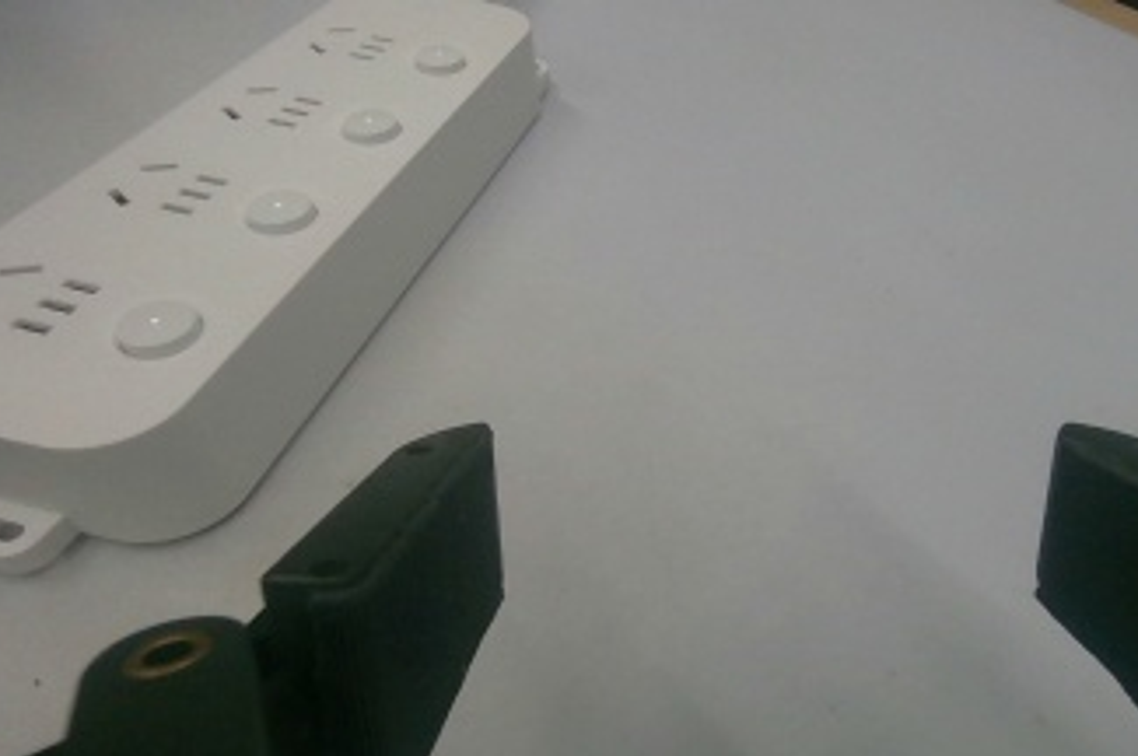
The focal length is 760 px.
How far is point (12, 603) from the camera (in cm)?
14.5
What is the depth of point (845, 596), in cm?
16.4
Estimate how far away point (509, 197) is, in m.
0.243
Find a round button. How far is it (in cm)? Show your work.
Pixel: (159, 327)
Edge pixels: (117, 330), (197, 330)
Span in the image = 197 − 117 = 80 px
Physical span ≈ 1.5 cm
Distance = focal length × physical span ÷ span in the image = 760 × 1.5 ÷ 80 = 14.2 cm
